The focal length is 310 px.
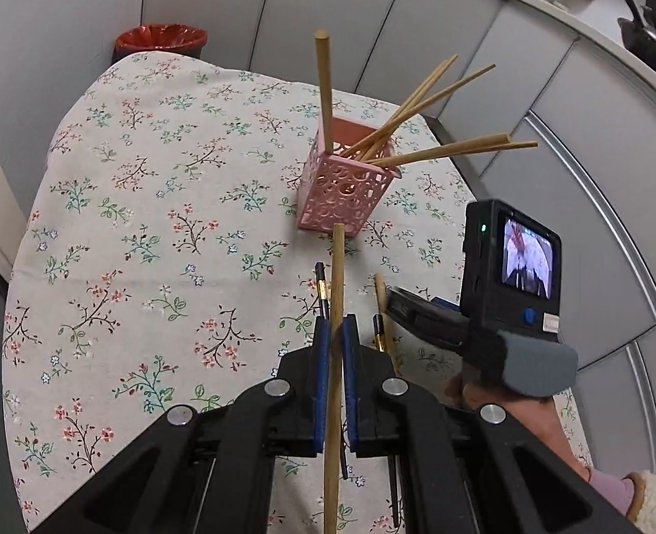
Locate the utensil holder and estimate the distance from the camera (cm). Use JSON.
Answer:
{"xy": [346, 189], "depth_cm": 27.8}

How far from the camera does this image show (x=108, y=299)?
0.711ft

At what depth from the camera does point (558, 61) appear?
22.73 inches

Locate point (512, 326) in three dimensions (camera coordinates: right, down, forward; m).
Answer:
(0.103, 0.035, 0.153)

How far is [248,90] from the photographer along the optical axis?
43.0 cm

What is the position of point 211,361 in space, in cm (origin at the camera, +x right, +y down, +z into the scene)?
(-9.0, 7.4, 22.4)

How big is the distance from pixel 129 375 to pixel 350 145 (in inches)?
11.46

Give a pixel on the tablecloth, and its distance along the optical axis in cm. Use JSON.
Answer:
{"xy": [149, 230], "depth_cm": 26.1}

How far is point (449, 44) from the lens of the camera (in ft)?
2.83

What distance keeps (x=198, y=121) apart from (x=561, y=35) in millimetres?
1006

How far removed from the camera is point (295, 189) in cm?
34.8

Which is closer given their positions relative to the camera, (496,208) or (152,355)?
(496,208)

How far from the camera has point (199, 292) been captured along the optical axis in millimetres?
250

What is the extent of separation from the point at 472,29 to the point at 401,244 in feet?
3.42

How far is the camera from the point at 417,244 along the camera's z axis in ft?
1.18

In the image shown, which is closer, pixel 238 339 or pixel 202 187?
pixel 238 339

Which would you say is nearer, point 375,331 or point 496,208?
point 496,208

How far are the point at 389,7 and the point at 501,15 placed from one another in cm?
44.1

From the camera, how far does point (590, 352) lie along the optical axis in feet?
1.89
